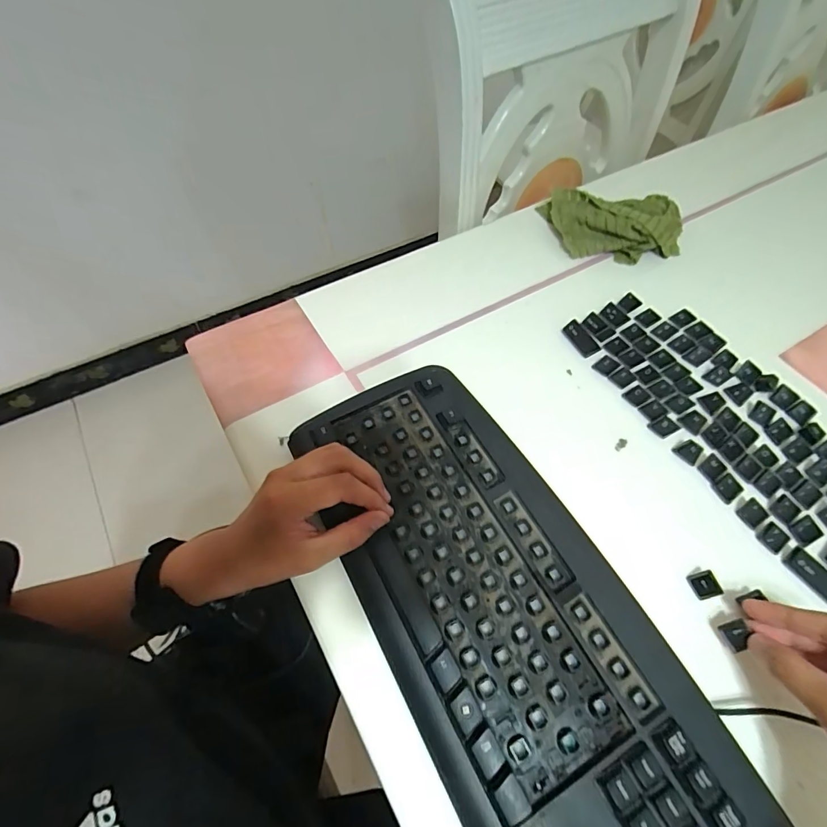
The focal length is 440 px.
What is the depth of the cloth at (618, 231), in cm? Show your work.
Endpoints: (536, 211), (682, 222)
Physical size ≈ 17.3 cm
Apparent size = √((682 − 536)² + (222 − 211)²) = 146 px
Depth = focal length × physical size / apparent size = 440 × 17.3 / 146 = 52.1 cm
